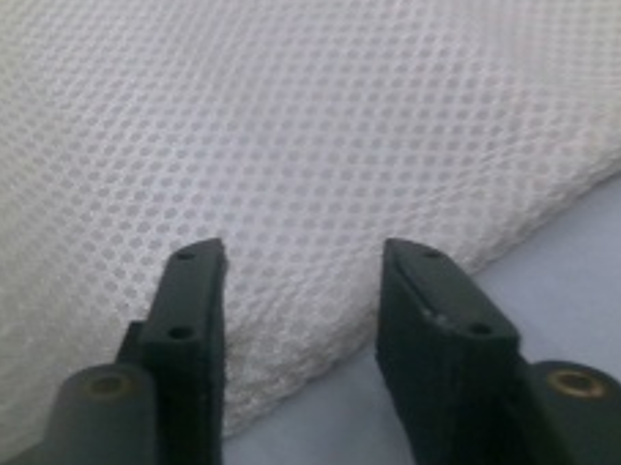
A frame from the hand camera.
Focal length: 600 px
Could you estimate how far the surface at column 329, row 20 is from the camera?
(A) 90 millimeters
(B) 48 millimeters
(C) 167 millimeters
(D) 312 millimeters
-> C
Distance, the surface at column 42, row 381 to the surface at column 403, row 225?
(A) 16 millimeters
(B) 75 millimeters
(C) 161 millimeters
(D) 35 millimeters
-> B
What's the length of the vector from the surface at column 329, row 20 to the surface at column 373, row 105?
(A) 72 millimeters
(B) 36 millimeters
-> B
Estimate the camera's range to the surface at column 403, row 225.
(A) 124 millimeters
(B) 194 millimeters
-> A
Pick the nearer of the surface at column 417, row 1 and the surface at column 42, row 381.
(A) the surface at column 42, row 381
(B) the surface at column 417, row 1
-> A
